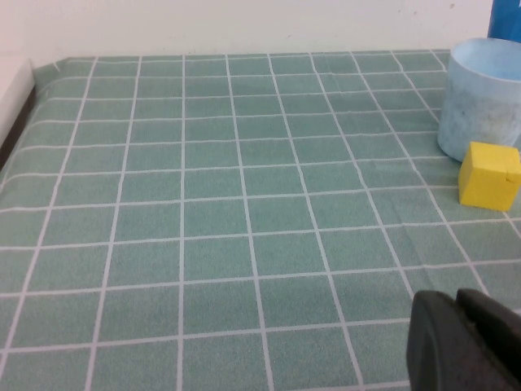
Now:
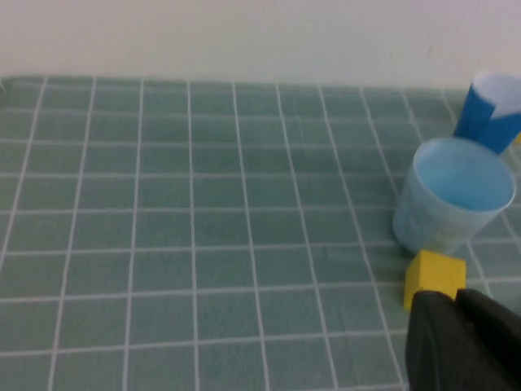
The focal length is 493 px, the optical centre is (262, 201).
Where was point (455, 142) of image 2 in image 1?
[490, 41]
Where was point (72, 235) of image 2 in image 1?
[126, 160]
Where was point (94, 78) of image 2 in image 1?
[140, 56]
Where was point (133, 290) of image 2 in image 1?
[186, 197]
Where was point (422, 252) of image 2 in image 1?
[472, 143]
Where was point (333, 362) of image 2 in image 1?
[392, 246]
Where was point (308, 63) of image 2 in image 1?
[338, 28]
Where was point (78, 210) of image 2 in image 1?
[130, 144]
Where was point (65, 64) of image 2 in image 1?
[113, 44]
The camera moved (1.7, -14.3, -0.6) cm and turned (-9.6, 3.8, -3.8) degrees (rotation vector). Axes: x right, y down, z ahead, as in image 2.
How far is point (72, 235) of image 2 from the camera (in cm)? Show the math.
In image 1: (126, 160)
Lens distortion: small
Without the rotation = (126, 160) rotated by (9.6, -3.8, 3.8) degrees = (91, 62)
Parallax in y = 62 - 235 = -173 px
Pixels from centre = 62 - 201 = -139 px
Depth = (focal length * move down - pixels from centre * move ahead) / parallax = (493 * (-14.3) - (-139) * (-0.6)) / (-173) = (-7049.9 - 83.4) / (-173) = -7133.3 / (-173) = 41.2 cm
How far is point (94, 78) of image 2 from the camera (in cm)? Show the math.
In image 1: (140, 56)
Lens distortion: small
Without the rotation = (140, 56) rotated by (9.6, -3.8, 3.8) degrees = (109, -53)
Parallax in y = -53 - 78 = -131 px
Pixels from centre = -53 - 201 = -254 px
Depth = (focal length * move down - pixels from centre * move ahead) / parallax = (493 * (-14.3) - (-254) * (-0.6)) / (-131) = (-7049.9 - 152.4) / (-131) = -7202.3 / (-131) = 55.0 cm
